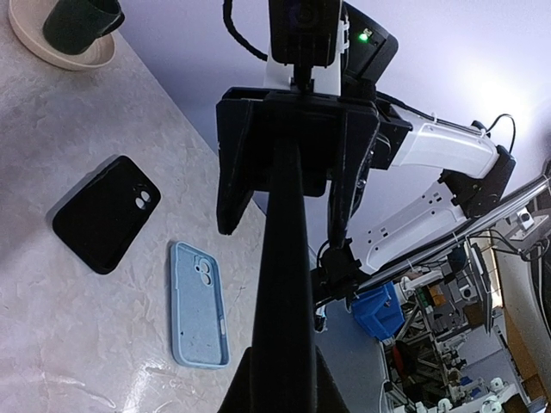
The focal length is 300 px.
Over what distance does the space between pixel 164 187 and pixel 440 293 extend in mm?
4094

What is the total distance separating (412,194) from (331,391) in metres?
0.722

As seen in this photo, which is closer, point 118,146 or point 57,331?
point 57,331

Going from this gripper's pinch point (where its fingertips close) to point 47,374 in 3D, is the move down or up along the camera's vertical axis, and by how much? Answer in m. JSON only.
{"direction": "down", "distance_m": 0.071}

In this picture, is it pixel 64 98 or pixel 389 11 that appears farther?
pixel 389 11

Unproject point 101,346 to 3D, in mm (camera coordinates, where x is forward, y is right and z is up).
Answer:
(208, -147, -117)

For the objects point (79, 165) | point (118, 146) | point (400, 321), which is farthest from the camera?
point (400, 321)

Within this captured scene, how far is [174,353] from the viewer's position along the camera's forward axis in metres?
0.270

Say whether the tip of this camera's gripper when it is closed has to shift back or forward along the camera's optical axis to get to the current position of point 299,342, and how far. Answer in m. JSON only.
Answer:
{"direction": "back", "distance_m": 0.043}

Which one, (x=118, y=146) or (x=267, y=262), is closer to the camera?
(x=267, y=262)

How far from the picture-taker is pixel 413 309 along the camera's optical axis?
11.983 ft

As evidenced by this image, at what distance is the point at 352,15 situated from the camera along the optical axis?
0.202 meters

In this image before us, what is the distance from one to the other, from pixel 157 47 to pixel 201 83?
13.0 centimetres

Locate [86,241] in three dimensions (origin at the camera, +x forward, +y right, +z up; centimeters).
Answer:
(24.6, -17.7, -3.2)

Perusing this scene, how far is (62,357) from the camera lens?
17.2cm

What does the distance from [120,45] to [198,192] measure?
0.325 meters

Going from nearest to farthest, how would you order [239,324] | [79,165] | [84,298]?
[84,298], [79,165], [239,324]

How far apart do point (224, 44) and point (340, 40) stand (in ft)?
1.642

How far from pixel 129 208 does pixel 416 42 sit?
1.990 feet

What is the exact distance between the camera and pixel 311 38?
0.452 feet

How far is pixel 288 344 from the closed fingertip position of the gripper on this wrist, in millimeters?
50

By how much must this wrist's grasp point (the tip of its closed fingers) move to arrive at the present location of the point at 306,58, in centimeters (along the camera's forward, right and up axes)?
(5.5, 1.5, 13.0)

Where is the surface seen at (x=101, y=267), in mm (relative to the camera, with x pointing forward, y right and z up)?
(247, -163, -56)

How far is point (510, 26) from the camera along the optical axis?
0.460 meters

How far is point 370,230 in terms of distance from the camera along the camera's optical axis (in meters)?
0.518

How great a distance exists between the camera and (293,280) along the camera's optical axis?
2.45 inches

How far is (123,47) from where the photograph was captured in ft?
1.524
